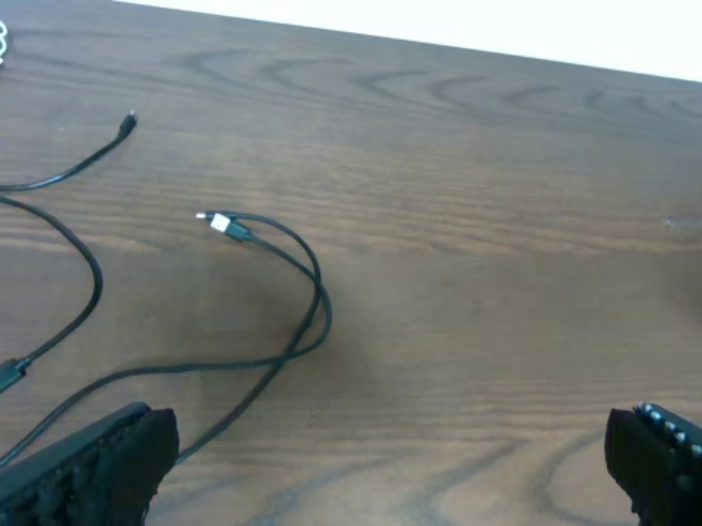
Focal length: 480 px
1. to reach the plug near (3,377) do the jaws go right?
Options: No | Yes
No
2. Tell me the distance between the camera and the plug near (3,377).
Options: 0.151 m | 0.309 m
0.309 m
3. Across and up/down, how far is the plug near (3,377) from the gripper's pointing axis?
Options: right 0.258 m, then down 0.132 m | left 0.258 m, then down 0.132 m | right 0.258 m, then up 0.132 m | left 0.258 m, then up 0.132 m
left 0.258 m, then down 0.132 m
